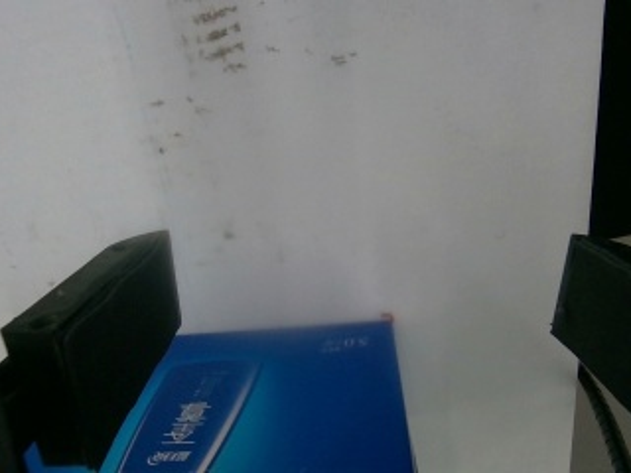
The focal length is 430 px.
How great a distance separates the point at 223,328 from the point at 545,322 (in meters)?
0.250

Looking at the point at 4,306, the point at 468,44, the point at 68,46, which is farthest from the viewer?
the point at 4,306

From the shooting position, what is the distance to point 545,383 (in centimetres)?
33.9

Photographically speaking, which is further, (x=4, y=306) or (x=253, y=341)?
(x=4, y=306)

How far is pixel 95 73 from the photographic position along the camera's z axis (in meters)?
0.290

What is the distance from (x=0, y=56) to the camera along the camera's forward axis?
0.955 ft

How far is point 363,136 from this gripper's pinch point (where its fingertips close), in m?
0.191

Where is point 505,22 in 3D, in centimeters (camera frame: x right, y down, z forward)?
(11.7, -13.2, 25.9)

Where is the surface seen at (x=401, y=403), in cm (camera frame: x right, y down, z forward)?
(4.9, 9.6, 24.4)

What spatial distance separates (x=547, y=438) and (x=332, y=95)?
0.331 metres

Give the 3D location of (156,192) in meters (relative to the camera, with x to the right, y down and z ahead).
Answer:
(-0.115, -0.032, 0.312)

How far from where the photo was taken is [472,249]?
0.307 m

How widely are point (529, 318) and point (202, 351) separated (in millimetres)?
249

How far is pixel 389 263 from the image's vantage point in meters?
0.315

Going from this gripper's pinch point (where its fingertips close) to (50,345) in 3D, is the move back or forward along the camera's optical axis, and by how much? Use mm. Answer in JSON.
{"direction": "back", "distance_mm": 53}

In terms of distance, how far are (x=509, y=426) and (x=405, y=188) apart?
0.226m

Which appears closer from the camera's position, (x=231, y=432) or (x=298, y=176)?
(x=231, y=432)

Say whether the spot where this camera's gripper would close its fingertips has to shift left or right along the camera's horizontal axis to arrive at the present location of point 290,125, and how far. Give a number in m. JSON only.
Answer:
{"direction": "left", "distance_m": 0.028}

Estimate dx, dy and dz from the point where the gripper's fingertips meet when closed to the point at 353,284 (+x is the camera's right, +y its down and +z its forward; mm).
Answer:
(17, 29, 210)

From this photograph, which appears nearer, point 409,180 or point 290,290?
point 409,180

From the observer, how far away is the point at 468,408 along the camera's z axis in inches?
13.86

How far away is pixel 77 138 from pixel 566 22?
13.05 inches

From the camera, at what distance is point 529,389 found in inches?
13.45

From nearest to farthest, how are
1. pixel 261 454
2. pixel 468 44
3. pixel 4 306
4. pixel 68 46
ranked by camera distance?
pixel 261 454 < pixel 468 44 < pixel 68 46 < pixel 4 306

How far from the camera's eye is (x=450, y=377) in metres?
0.343

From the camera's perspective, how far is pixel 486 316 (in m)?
0.323

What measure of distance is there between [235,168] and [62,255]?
0.520 feet
